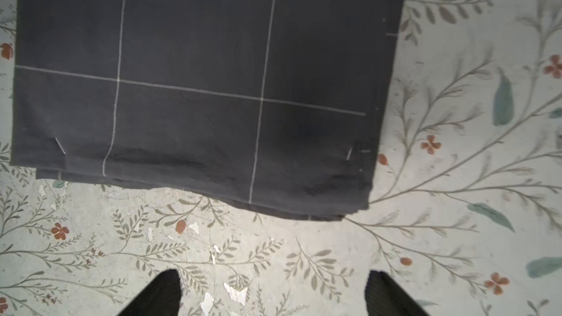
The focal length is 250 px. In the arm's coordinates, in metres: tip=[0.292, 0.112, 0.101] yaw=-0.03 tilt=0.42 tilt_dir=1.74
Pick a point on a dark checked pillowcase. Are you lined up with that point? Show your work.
Dark checked pillowcase: pixel (207, 38)
Spot straight below the gripper: (287, 210)
Offset right in the picture ≈ -0.048 m
Offset up in the picture ≈ 0.106 m
Picture right, in the arm's axes = (cos(yaw), sin(yaw)) = (cos(-0.03), sin(-0.03)) = (1.000, -0.030)
Picture up, in the arm's axes = (-sin(yaw), cos(yaw)) = (0.030, 1.000)
Move = offset right × picture right + offset up × picture up = -0.048 × (1.000, -0.030) + 0.106 × (0.030, 1.000) = (-0.045, 0.107) m
Target = tip + move = (0.292, 0.112) + (-0.045, 0.107) = (0.247, 0.219) m
Distance to move = √((-0.045)² + 0.107²) = 0.116 m
Lined up (within 0.02 m)? 0.116 ≥ 0.02, so no
